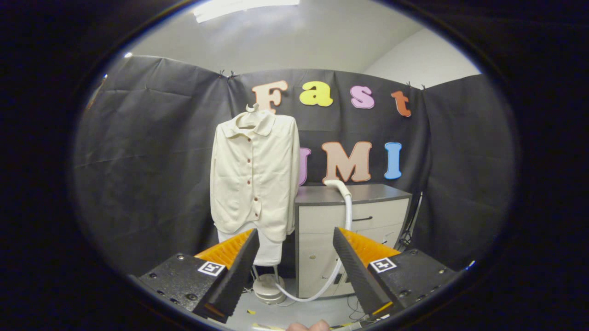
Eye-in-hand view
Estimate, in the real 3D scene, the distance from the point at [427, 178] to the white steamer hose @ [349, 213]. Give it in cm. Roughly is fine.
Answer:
97 centimetres
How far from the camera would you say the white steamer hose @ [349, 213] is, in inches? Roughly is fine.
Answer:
21 inches
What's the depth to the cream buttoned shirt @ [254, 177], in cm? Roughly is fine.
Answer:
60 centimetres
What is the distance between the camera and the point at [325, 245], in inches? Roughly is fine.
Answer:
23 inches
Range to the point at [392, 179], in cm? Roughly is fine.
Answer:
95 centimetres
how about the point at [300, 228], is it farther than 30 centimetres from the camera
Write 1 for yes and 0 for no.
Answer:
1
